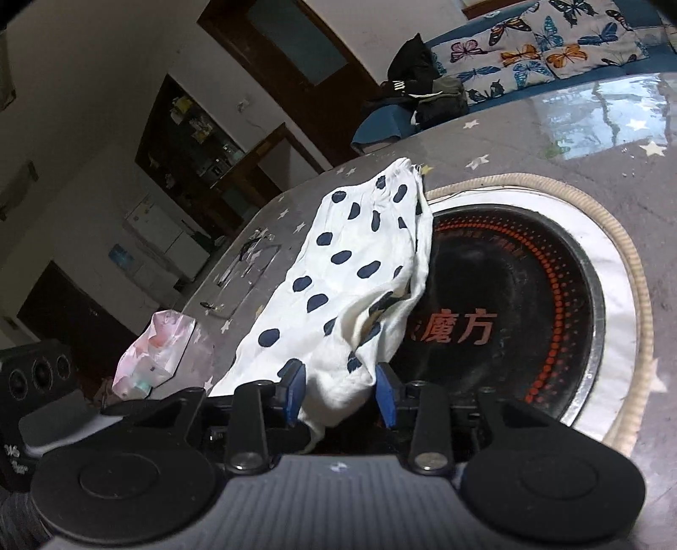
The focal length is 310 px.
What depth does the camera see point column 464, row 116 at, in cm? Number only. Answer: 37.5
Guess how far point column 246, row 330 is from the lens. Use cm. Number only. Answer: 36.4
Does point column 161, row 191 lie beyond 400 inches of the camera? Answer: Nope
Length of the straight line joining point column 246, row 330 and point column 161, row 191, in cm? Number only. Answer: 476.1
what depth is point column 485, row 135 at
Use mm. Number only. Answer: 305
